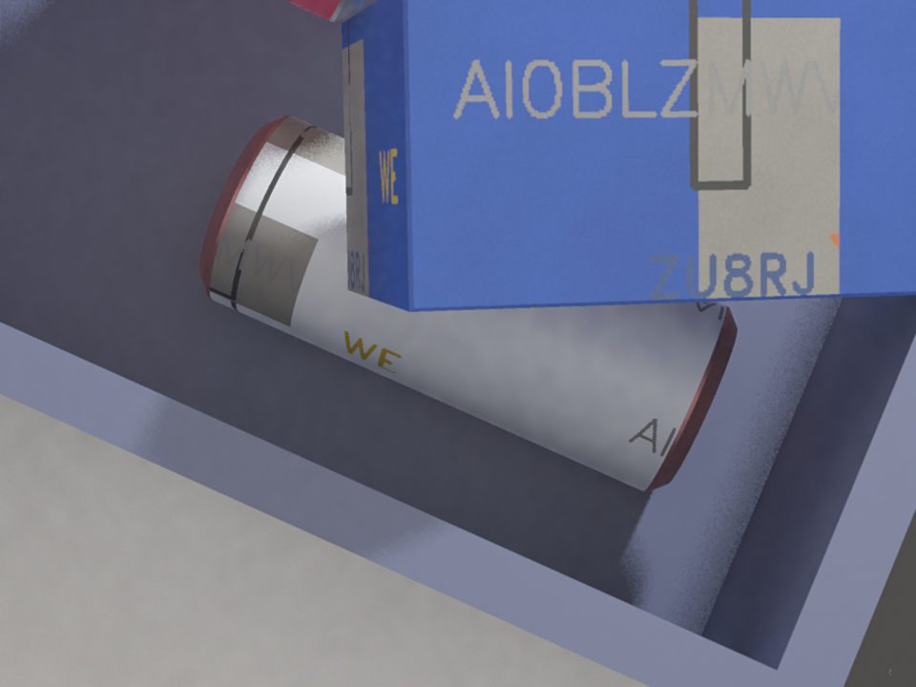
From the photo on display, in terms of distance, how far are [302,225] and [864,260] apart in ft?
0.471

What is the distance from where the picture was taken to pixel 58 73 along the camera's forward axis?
485 mm

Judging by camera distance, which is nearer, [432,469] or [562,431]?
[562,431]

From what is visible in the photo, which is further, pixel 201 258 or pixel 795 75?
pixel 201 258

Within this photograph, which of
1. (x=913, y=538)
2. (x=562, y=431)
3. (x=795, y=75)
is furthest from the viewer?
(x=913, y=538)

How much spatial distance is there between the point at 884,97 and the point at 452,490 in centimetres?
17.4

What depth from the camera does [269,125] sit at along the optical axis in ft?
1.442

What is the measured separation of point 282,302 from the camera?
1.422 feet

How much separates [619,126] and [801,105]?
0.039m

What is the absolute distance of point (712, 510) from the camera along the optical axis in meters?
0.468

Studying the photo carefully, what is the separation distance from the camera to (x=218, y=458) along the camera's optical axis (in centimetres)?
35.3

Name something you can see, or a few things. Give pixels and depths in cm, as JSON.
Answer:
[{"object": "can", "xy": [479, 364], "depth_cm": 42.6}]

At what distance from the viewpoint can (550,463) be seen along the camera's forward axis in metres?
0.470

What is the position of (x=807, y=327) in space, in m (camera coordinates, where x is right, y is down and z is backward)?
(0.098, -0.004, -0.475)

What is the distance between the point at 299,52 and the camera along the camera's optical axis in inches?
19.13

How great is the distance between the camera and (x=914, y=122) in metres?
0.352

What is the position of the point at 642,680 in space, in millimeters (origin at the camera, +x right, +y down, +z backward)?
(38, 69, -347)

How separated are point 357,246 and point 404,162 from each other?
62mm
